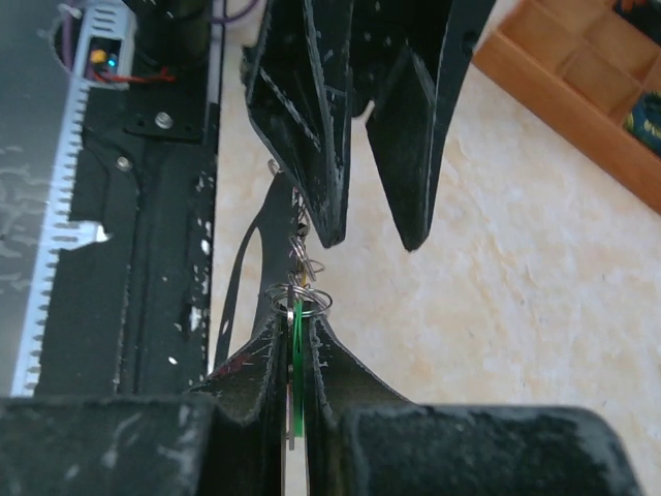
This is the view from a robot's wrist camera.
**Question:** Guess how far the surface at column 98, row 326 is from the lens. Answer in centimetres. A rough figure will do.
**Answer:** Approx. 32 cm.

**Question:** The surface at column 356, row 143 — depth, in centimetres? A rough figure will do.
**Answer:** Approx. 45 cm.

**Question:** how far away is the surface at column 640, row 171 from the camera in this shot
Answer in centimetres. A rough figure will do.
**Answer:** Approx. 51 cm.

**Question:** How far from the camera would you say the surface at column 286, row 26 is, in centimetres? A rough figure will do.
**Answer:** Approx. 17 cm.

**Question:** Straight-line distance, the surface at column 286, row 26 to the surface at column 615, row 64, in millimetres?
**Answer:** Approx. 566 mm.

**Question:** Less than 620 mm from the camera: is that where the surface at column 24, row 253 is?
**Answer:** Yes.

